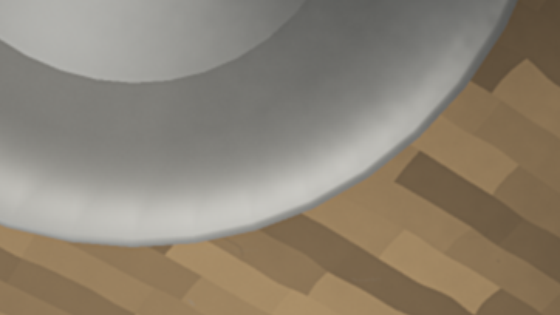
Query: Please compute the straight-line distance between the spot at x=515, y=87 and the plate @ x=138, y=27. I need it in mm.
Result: 114
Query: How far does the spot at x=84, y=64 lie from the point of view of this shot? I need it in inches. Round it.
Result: 9
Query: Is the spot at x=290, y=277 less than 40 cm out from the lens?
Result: yes
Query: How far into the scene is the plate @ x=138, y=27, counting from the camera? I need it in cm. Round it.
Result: 22
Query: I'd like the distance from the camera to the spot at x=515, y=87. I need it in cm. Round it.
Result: 23
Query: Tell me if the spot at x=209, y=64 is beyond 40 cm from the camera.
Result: no
